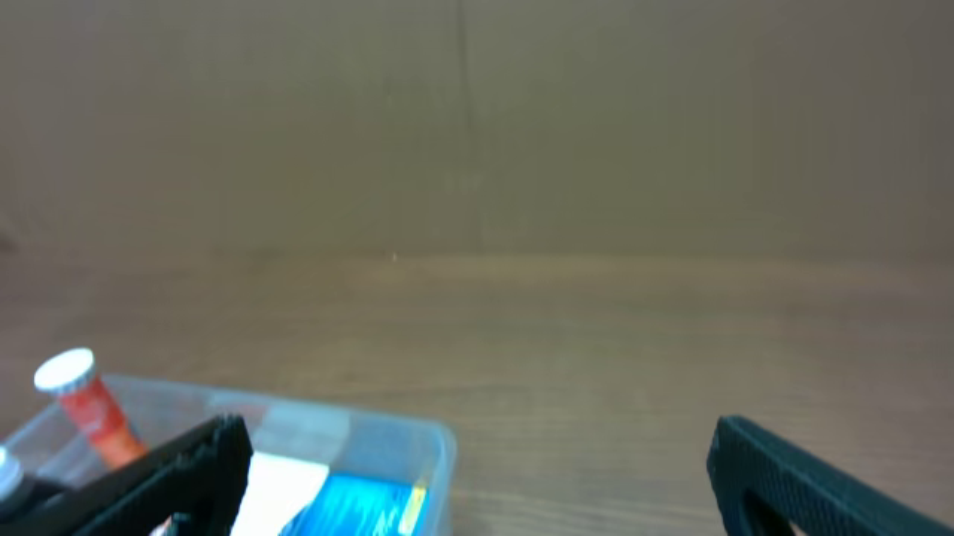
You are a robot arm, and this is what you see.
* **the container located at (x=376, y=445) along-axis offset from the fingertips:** 19.4 cm.
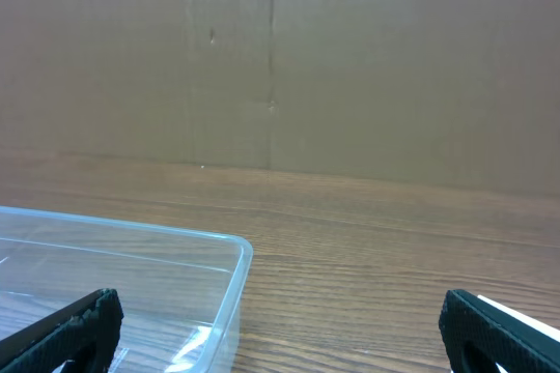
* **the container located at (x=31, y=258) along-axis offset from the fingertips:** 18.7 cm.
